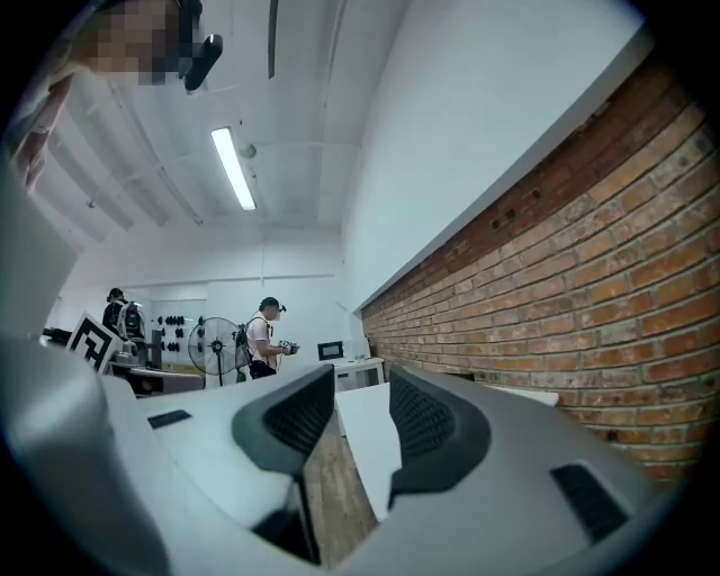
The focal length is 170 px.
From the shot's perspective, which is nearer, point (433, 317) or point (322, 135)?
point (433, 317)

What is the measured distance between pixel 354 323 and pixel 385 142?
2.40 meters

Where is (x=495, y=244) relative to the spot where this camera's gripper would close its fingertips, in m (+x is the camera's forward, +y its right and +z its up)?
(0.445, 0.527, 0.210)

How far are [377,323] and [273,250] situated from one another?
7.488 ft

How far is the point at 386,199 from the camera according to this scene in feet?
3.87

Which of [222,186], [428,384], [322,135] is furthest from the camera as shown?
[222,186]

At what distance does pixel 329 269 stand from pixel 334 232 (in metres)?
0.83

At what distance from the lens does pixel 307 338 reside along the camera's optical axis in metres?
2.54

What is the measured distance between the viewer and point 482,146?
0.40m

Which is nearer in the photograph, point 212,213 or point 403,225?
point 403,225

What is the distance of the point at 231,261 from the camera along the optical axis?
2.59 m

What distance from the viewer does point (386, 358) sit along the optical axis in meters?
1.70

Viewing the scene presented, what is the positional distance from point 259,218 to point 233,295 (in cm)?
145.8

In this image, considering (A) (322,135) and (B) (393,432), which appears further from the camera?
(A) (322,135)

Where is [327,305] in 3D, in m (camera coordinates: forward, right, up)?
(2.794, -0.580, -0.348)

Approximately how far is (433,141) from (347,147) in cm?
154.8

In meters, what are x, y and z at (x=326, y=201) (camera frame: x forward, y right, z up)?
(2.568, -0.581, 1.355)

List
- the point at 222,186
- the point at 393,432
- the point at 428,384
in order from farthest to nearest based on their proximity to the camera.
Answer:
the point at 222,186 > the point at 393,432 > the point at 428,384

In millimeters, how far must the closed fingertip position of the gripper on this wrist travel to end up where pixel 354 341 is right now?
1922

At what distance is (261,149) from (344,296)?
8.126 ft

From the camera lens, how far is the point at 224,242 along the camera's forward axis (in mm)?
2643

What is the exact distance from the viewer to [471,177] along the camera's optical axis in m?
0.47

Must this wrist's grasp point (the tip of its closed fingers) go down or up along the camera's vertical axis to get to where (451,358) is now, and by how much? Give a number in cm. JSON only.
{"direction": "down", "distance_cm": 34.2}

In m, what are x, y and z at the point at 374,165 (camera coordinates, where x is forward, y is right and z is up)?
(1.346, 0.106, 1.078)

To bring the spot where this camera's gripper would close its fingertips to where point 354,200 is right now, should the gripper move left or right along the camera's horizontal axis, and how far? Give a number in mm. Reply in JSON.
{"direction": "left", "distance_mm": 92}

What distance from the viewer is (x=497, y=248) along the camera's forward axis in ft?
1.79

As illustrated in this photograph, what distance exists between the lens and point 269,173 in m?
1.91
